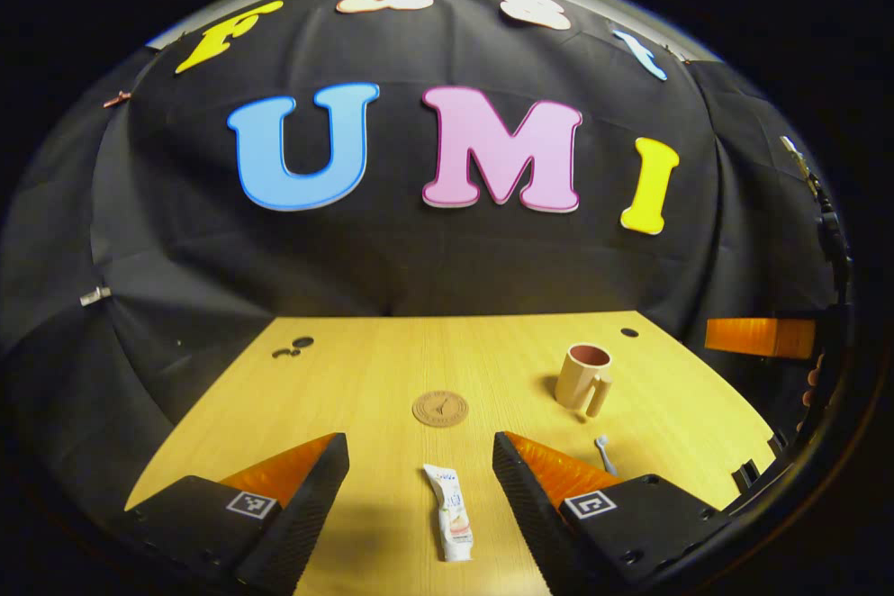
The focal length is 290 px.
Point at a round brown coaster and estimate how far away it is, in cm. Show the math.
Location: (440, 408)
Opposite edges: (411, 409), (469, 409)
Apparent size = 469 - 411 = 58 px
True size: about 9.3 cm
Depth = focal length * true size / apparent size = 290 * 9.3 / 58 = 46.5 cm
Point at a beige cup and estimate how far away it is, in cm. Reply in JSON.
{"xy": [583, 379], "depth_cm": 38.6}
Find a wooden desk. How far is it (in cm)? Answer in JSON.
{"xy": [386, 366], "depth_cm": 54.7}
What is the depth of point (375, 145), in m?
0.48
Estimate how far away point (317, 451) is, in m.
0.12
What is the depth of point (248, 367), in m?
0.52
